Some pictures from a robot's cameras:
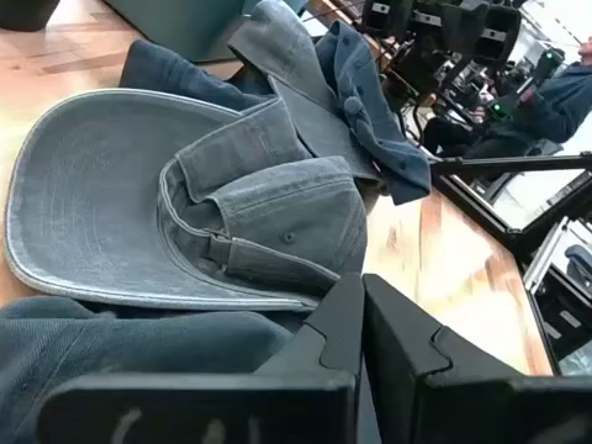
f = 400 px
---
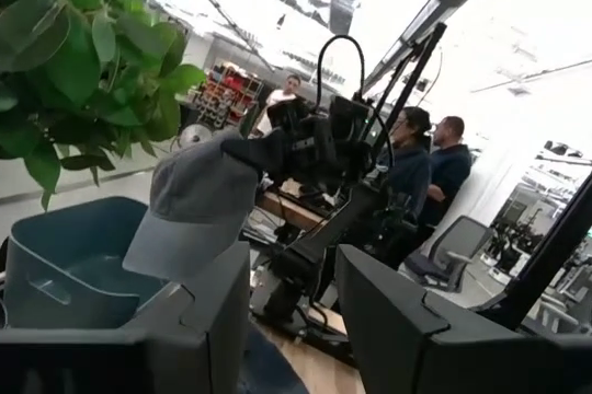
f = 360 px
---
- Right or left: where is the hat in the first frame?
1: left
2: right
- 1
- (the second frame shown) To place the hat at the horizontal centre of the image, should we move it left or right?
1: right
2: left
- 1
